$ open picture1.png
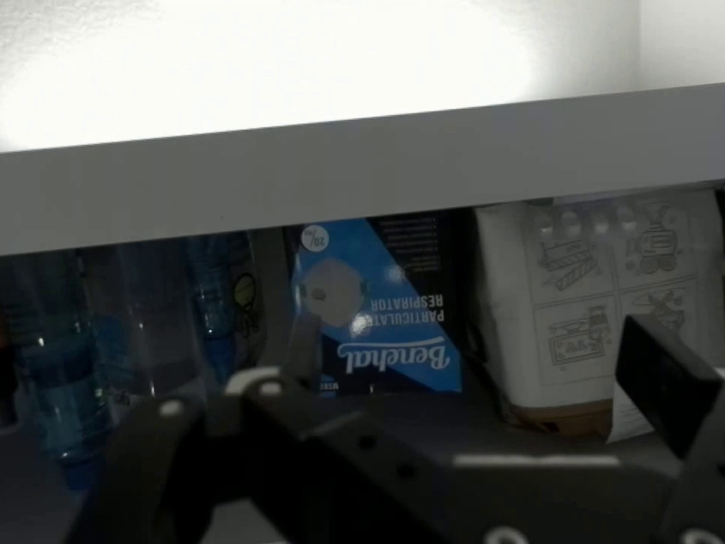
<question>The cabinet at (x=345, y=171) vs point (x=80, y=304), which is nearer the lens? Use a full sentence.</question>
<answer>Measured from the camera, the closer of the cabinet at (x=345, y=171) and point (x=80, y=304) is the cabinet at (x=345, y=171).</answer>
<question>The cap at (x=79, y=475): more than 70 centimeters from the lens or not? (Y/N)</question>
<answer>N.</answer>
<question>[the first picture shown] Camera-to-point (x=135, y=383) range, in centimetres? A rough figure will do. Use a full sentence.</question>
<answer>Looking through the camera, point (x=135, y=383) is about 41 centimeters away.</answer>
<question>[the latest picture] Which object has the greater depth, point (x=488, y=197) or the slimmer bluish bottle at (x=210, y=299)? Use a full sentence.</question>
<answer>When point (x=488, y=197) and the slimmer bluish bottle at (x=210, y=299) are compared by camera distance, the farther is the slimmer bluish bottle at (x=210, y=299).</answer>
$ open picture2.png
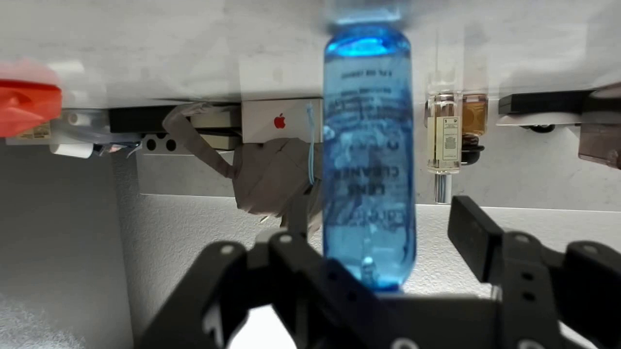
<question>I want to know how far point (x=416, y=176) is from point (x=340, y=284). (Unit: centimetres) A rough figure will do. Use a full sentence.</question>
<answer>The vector from point (x=416, y=176) to point (x=340, y=284) has a length of 47 centimeters.</answer>
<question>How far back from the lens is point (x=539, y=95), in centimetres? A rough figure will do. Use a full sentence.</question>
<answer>The depth of point (x=539, y=95) is 40 centimeters.</answer>
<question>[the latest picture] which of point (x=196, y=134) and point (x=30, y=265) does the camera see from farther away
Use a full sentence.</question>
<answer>Between point (x=30, y=265) and point (x=196, y=134), the one that lies farther from the camera is point (x=30, y=265).</answer>
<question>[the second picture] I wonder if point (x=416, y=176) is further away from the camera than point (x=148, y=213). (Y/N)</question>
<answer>N.</answer>
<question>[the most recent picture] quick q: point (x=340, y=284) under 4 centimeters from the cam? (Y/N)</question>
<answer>N.</answer>
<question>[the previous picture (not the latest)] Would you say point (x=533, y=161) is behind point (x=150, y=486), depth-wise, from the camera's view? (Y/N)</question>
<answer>Y.</answer>
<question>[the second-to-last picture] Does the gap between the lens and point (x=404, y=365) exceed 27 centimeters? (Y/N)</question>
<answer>Y.</answer>
